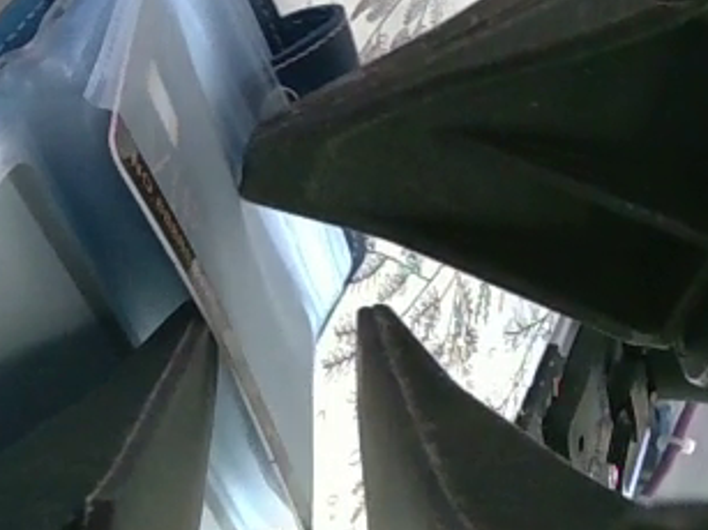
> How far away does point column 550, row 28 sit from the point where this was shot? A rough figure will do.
Somewhere near 6 in.
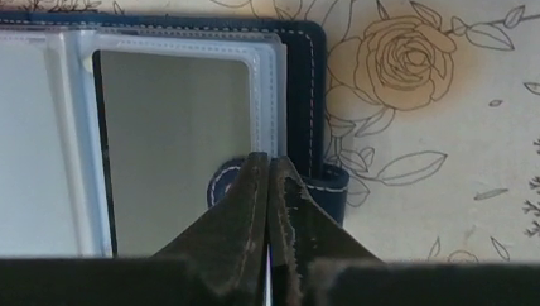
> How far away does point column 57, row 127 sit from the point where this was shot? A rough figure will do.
Somewhere near 7 in.
